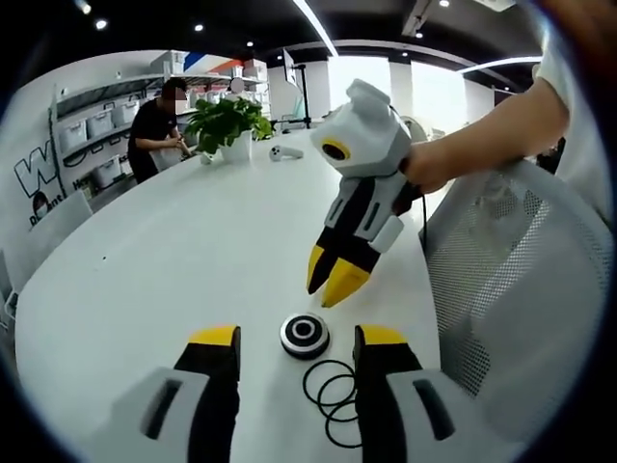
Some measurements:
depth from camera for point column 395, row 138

14.2 cm

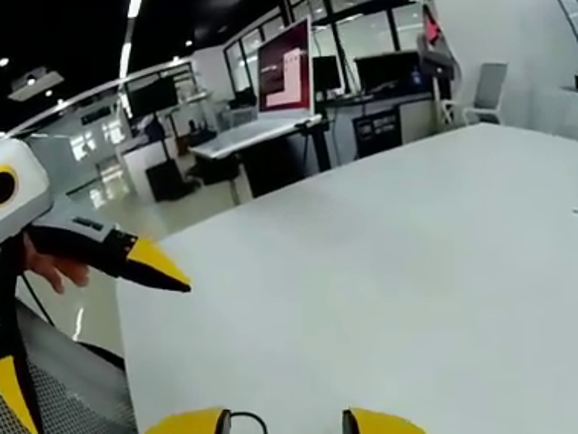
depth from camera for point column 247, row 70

456.3 cm

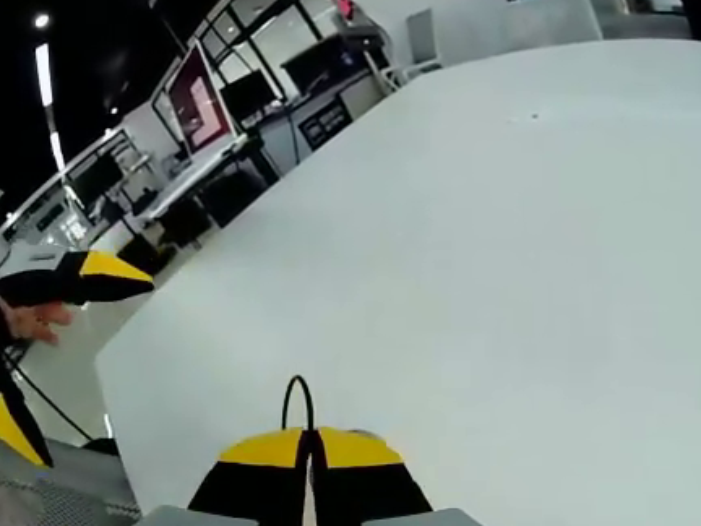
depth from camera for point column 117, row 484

20.4 cm

